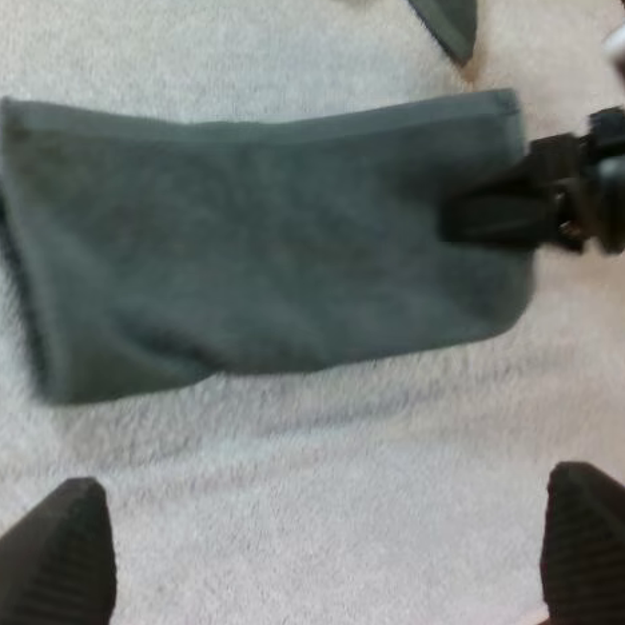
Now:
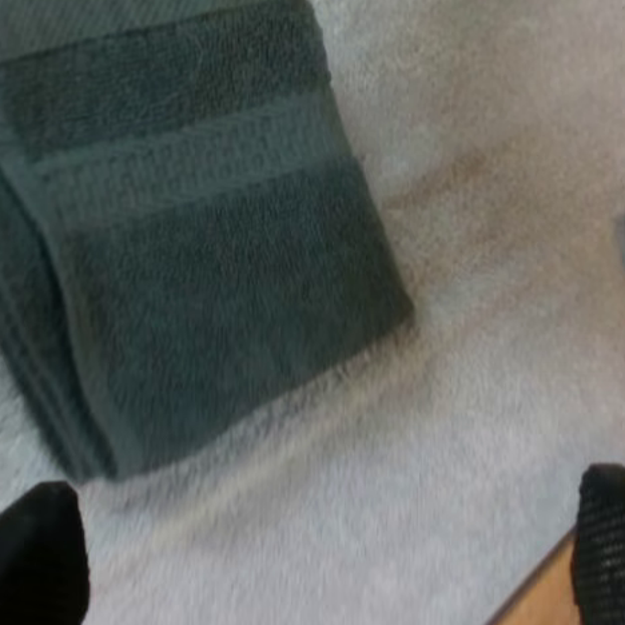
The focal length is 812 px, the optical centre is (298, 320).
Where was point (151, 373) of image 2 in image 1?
[321, 337]
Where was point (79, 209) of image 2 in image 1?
[294, 240]
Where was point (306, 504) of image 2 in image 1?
[405, 452]
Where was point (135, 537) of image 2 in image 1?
[301, 430]
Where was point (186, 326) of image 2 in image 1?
[342, 317]
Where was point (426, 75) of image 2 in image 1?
hidden
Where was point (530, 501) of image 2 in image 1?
hidden
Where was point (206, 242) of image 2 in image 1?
[358, 275]
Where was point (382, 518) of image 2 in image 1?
[457, 483]
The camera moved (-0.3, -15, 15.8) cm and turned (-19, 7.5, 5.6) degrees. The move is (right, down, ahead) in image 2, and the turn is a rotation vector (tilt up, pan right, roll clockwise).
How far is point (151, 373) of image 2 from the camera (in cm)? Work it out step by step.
Same point in image 1: (321, 337)
Lens distortion: small
With the camera's turn undone = (321, 337) rotated by (19, -7.5, -5.6) degrees = (200, 62)
Disparity in y = 62 - 373 = -311 px
Pixels from centre = 62 - 320 = -258 px
Depth = (focal length · move down - pixels from centre · move ahead) / disparity = (812 · (-15) - (-258) · 15.8) / (-311) = (-12180 - (-4076.4)) / (-311) = -8103.6 / (-311) = 26.1 cm
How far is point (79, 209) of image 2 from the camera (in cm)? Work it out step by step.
Same point in image 1: (294, 240)
Lens distortion: small
With the camera's turn undone = (294, 240) rotated by (19, -7.5, -5.6) degrees = (158, -48)
Disparity in y = -48 - 209 = -257 px
Pixels from centre = -48 - 320 = -368 px
Depth = (focal length · move down - pixels from centre · move ahead) / disparity = (812 · (-15) - (-368) · 15.8) / (-257) = (-12180 - (-5814.4)) / (-257) = -6365.6 / (-257) = 24.8 cm
